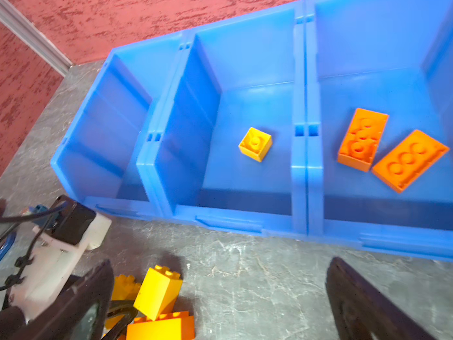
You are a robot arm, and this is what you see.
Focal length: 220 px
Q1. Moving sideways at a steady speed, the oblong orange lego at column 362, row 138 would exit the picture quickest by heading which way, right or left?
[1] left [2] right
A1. [2]

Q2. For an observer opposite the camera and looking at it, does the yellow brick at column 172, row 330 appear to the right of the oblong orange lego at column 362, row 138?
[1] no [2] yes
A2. [2]

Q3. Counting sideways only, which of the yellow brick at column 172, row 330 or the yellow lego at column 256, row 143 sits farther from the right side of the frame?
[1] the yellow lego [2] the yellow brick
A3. [2]

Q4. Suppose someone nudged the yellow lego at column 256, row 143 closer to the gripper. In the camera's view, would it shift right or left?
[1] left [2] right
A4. [1]

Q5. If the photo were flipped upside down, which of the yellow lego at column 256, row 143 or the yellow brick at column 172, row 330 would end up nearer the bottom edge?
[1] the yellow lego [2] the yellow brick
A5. [1]

